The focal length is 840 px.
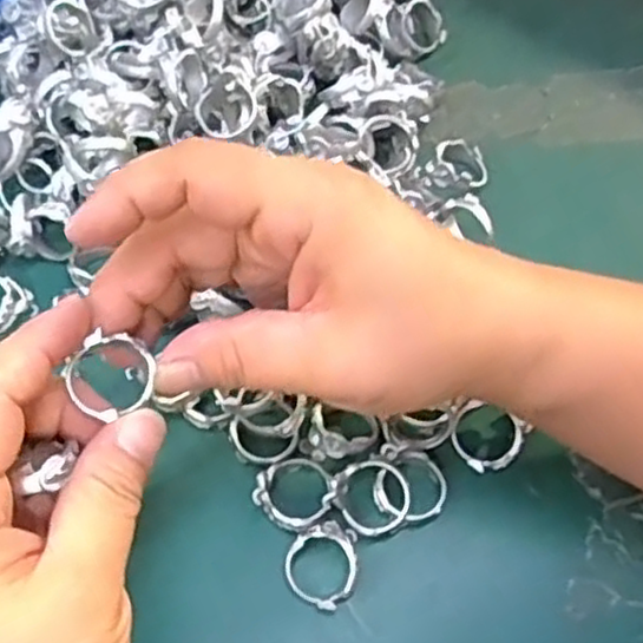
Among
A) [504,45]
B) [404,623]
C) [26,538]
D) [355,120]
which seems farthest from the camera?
[504,45]

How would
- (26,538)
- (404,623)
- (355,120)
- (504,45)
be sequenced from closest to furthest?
(26,538) → (404,623) → (355,120) → (504,45)

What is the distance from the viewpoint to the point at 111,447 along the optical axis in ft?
0.75

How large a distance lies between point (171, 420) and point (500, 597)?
13.2 centimetres

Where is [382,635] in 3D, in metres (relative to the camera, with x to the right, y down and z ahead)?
(0.020, 0.106, 0.285)

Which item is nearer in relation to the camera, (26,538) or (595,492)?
(26,538)

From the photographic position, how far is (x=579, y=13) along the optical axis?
0.42 metres

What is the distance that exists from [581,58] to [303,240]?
0.796 ft

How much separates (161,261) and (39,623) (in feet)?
0.34

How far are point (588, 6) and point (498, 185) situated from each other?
0.12 m

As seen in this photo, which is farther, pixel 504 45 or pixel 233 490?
pixel 504 45

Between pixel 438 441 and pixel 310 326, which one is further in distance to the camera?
pixel 438 441

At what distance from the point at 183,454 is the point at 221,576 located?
0.05m

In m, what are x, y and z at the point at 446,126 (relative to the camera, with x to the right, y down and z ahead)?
(0.055, -0.087, 0.383)

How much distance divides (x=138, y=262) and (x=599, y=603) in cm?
19.2

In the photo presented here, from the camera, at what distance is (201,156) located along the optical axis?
0.713 feet

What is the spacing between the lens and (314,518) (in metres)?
0.29

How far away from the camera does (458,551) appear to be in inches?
11.78

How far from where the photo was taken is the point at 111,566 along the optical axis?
0.22 metres

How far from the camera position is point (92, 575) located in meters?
0.21

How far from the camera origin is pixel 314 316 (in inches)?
9.08

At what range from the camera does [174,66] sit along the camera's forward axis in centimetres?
34.0

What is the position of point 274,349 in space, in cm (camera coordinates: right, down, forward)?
(-1.3, 0.8, 23.4)
